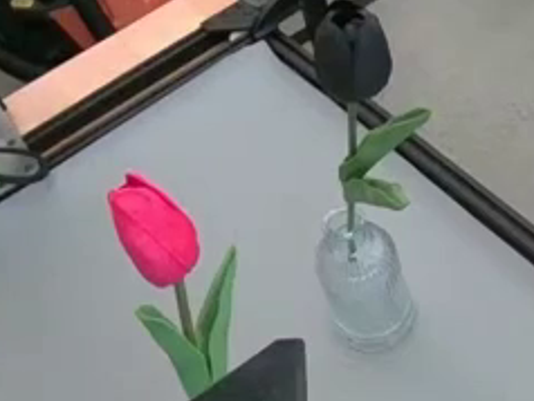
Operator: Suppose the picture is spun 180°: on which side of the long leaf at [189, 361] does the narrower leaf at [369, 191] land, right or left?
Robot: left
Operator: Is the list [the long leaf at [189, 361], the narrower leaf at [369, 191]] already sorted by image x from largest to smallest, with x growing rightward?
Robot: no
